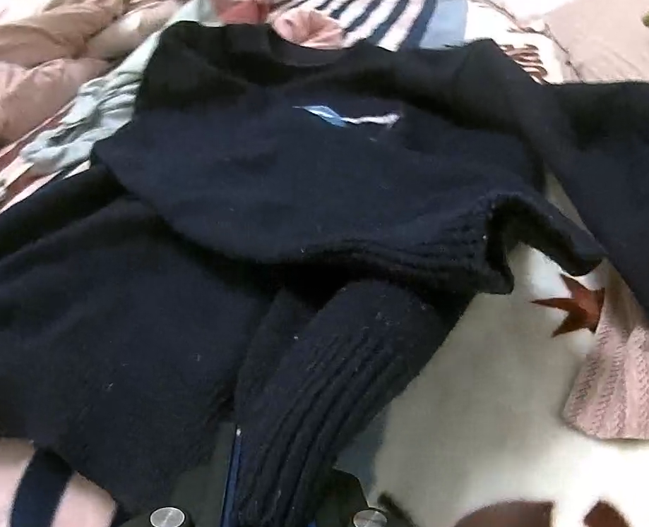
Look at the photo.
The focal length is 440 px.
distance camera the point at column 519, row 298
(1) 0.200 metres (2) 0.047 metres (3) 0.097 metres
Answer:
1
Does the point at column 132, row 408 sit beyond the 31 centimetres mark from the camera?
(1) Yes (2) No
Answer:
2
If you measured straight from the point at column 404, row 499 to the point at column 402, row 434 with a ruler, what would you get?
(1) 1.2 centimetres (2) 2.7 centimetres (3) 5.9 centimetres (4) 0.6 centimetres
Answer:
2
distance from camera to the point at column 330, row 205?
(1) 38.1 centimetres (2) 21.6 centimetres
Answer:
2
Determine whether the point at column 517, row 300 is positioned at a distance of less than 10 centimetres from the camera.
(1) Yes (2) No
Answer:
2
